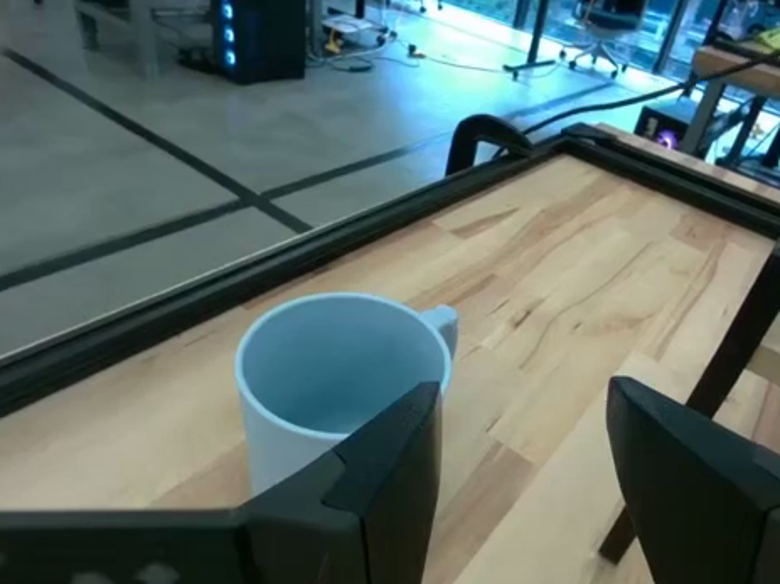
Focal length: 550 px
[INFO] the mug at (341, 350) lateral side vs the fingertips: left
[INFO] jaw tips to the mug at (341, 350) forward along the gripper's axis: 5.9 inches
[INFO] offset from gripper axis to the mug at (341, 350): 3.0 inches left; 2.2 inches down
